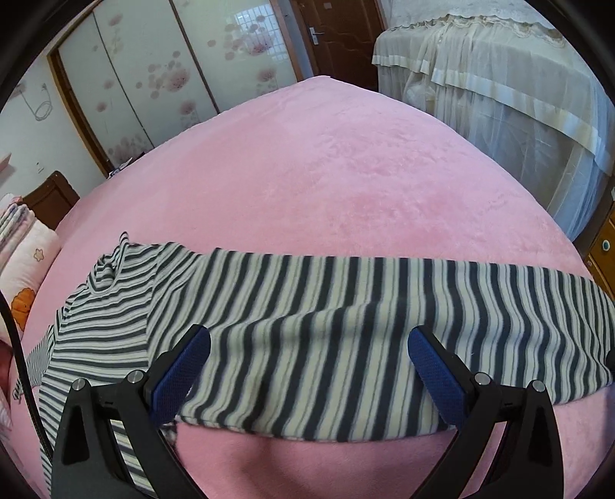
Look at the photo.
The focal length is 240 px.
Estimate the camera's range to the surface at <409, 254>. Use millimeters.

195

Looking at this photo, is the surface at <461, 352> or the surface at <142, 363> farther from where the picture was taken?

surface at <142, 363>

What distance separates the surface at <472, 181> from the camera? Use millimeters.

225

So how far away from us is the surface at <207, 422> in this picture? Use millimeters.

136

Let me know the depth of the surface at <183, 85>. Use millimeters.

1362

Roughly how far is the surface at <461, 352> from the surface at <207, 422> in the actual scene? Use millimeters.

188

